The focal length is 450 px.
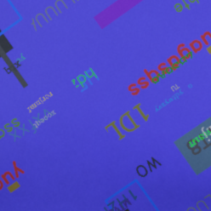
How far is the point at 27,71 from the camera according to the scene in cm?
12.0

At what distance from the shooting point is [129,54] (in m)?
0.116

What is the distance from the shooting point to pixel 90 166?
12.0cm

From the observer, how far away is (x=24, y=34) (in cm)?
11.9

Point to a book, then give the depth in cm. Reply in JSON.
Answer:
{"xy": [167, 89], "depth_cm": 11.5}

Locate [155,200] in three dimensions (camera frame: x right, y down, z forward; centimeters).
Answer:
(1.3, 2.5, 11.9)

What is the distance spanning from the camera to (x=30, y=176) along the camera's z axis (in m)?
0.123

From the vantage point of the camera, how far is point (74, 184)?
0.399 ft

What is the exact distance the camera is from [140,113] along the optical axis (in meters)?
0.117

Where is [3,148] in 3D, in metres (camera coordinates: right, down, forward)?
(-0.027, 0.011, 0.123)

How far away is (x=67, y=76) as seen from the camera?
0.390 ft
